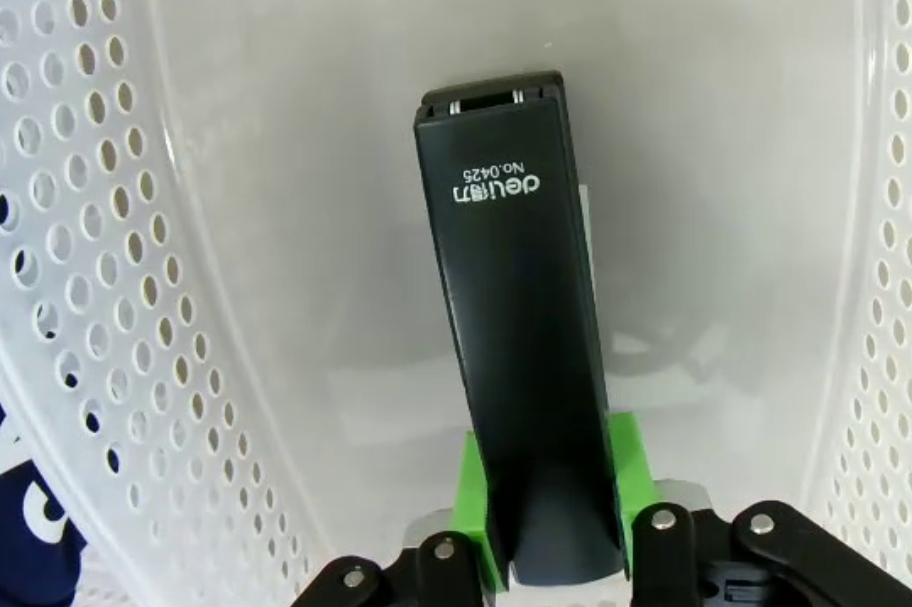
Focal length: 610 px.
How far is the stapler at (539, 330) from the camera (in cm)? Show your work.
Physical size ≈ 2.7 cm
Edge pixels: (456, 345), (596, 321)
Apparent size = sqrt((596 - 456)^2 + (345 - 321)^2) = 142 px
Distance from the camera = focal length * physical size / apparent size = 610 * 2.7 / 142 = 11.6 cm
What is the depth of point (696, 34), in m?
0.134
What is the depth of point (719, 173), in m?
0.150
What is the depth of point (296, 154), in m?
0.143
